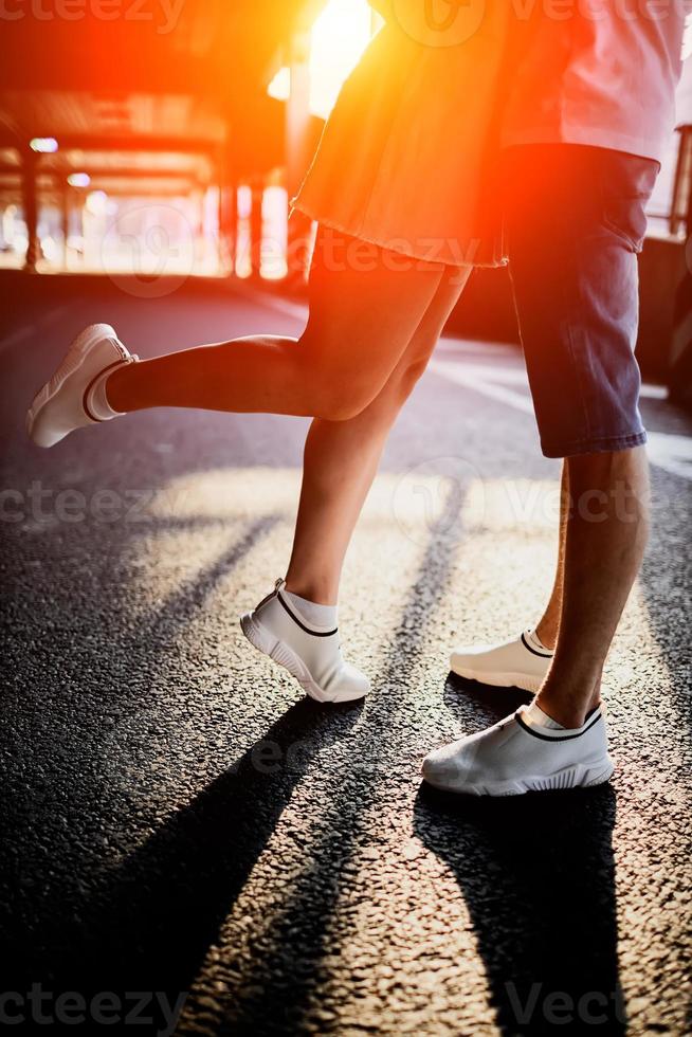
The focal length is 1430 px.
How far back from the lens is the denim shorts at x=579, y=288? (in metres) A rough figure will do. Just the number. 2.1
